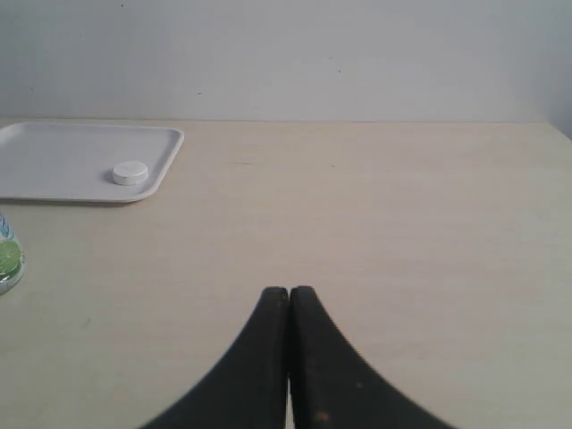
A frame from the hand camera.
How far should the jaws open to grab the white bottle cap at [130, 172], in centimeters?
4.1 centimeters
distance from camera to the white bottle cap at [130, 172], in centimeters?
52.4 centimeters
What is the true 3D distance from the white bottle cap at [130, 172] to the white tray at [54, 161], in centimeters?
11.9 centimeters
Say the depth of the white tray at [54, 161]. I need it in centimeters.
56.6 centimeters
